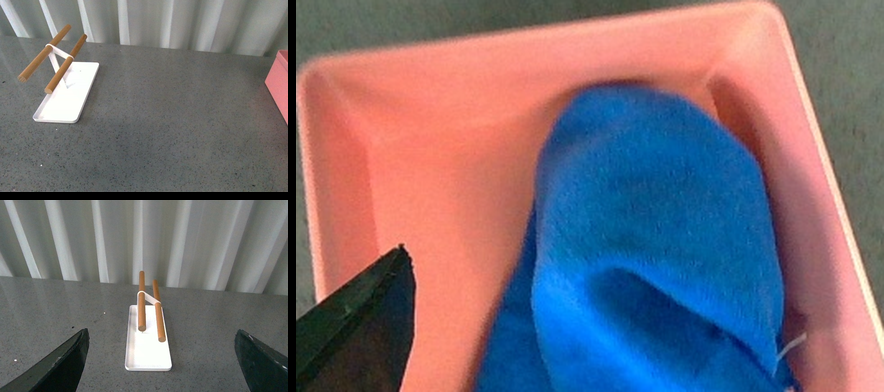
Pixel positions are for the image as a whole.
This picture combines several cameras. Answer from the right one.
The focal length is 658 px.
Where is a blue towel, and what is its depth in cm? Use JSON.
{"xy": [649, 297], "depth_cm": 29.2}
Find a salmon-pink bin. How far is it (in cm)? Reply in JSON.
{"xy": [395, 148], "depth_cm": 39.2}
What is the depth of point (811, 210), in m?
0.330
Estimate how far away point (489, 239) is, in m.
0.389
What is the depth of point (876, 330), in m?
0.293
